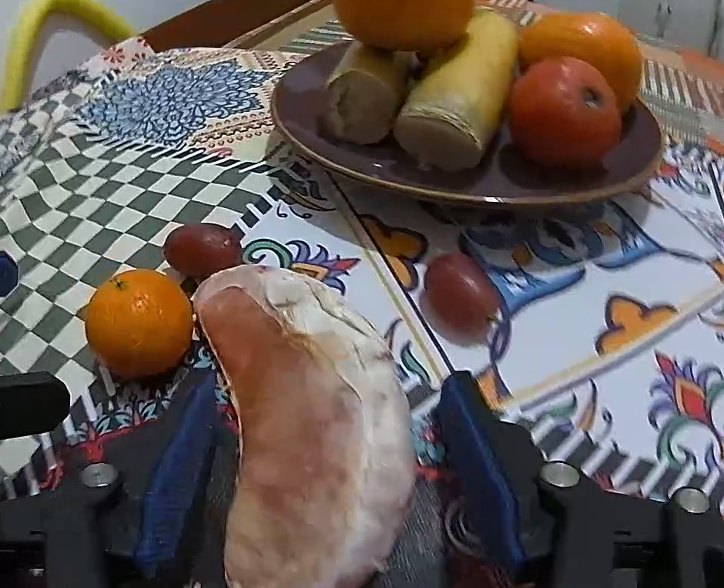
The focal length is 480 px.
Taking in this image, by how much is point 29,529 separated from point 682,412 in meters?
0.168

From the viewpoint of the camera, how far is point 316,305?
4.65 inches

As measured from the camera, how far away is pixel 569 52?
0.184m

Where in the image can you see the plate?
(639, 149)

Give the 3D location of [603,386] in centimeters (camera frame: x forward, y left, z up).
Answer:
(13.0, -7.4, -2.9)

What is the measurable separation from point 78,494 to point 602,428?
0.425ft

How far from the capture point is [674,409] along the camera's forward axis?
0.404 ft

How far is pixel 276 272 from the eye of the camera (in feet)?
0.416

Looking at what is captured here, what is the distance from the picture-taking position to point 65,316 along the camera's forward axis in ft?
0.498

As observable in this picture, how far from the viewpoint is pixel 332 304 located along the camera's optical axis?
11.9cm

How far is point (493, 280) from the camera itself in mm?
160

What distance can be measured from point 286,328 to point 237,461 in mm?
38

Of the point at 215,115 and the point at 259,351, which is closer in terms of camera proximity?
the point at 259,351

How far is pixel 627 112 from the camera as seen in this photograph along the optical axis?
0.673ft

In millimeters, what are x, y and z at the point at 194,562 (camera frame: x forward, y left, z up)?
(97, 39, -65)

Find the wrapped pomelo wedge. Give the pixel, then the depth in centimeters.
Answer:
(316, 435), 9.7 centimeters

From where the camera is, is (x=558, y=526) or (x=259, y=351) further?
(x=259, y=351)

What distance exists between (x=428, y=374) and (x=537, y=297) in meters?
0.050

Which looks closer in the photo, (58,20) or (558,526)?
(558,526)
